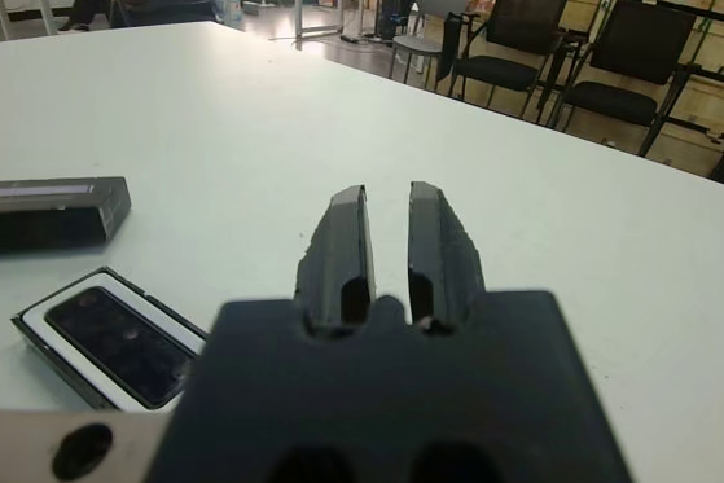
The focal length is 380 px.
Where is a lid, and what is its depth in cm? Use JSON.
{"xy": [40, 213], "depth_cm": 23.2}
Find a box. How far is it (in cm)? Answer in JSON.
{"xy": [99, 334], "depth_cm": 18.4}
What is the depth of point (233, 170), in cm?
36.6
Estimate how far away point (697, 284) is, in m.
0.32
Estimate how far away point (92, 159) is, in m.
0.35
